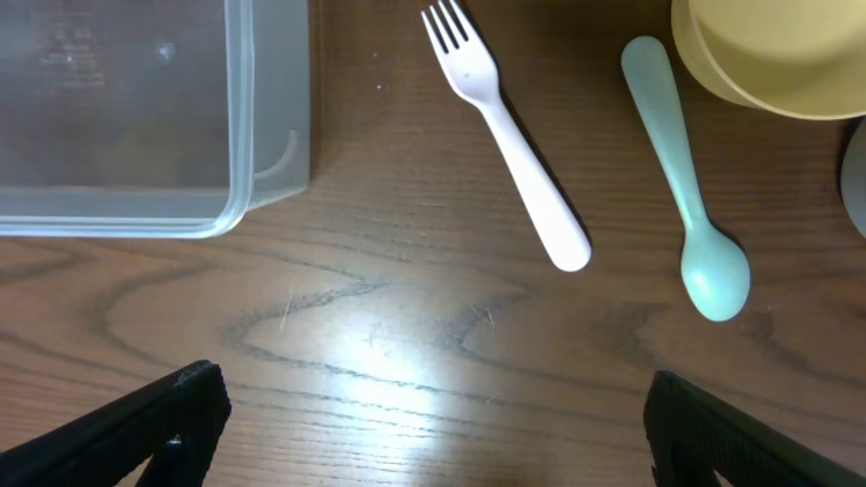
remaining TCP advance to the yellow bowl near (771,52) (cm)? About 16.9cm.
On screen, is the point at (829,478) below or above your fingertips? Below.
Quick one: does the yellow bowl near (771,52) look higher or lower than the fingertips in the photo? Higher.
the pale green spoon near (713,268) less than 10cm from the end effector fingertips No.
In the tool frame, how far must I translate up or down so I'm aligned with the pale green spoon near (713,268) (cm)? Down: 3.9cm.
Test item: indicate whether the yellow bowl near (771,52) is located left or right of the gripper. Right.
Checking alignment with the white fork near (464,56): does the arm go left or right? Right.
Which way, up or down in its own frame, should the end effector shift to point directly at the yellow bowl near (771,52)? Up.
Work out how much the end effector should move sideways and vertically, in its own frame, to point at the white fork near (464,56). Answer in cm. Right: 1.8cm, then up: 6.4cm.
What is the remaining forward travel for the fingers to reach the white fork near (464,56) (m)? About 0.181m.
